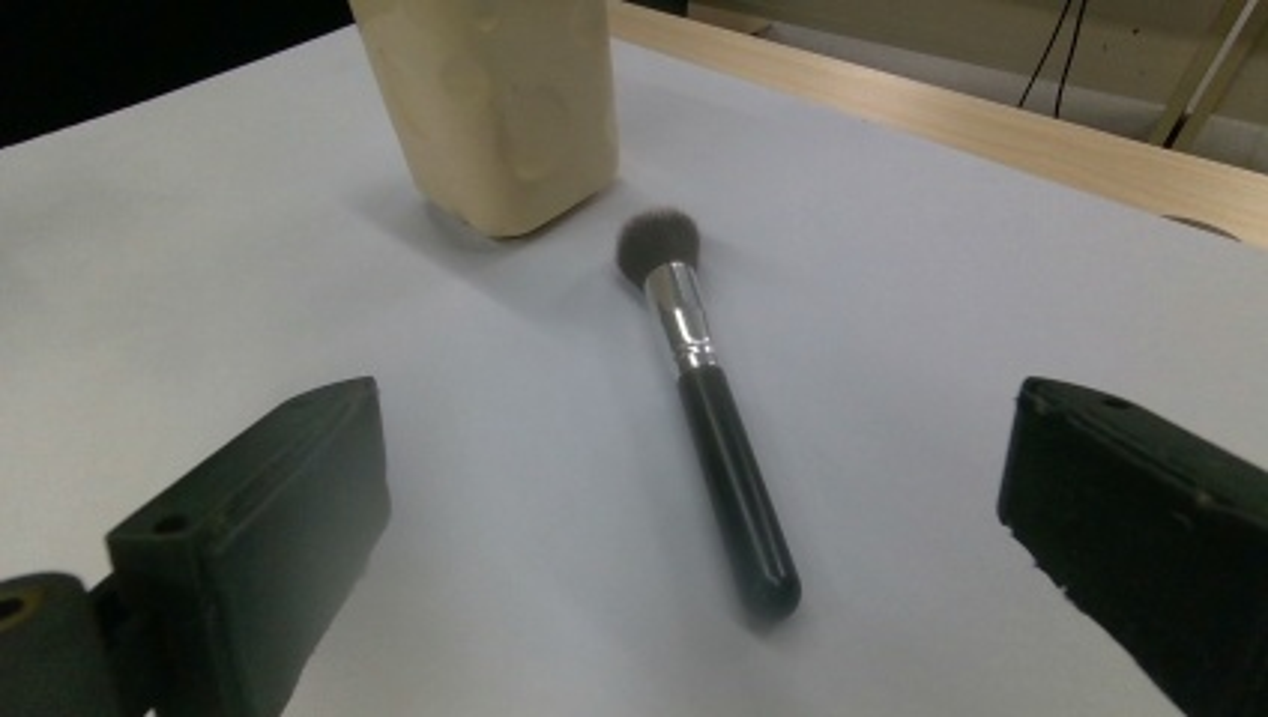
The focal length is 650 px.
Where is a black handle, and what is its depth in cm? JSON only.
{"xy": [764, 569], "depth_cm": 16.6}
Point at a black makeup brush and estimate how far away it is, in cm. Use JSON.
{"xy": [659, 249], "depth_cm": 24.8}
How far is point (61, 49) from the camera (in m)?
0.547
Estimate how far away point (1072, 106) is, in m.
1.224
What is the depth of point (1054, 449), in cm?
8.1
